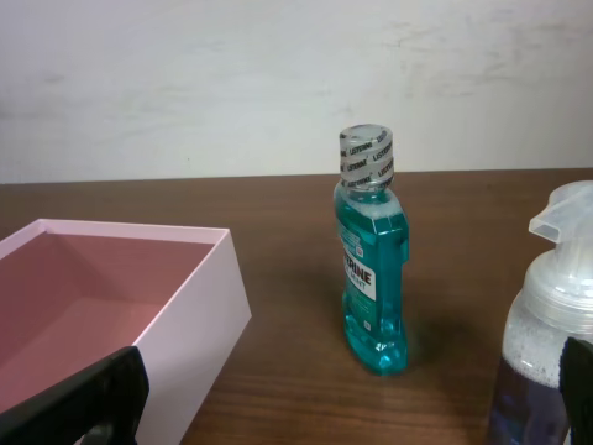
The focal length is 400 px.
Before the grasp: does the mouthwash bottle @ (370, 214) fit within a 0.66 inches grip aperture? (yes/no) No
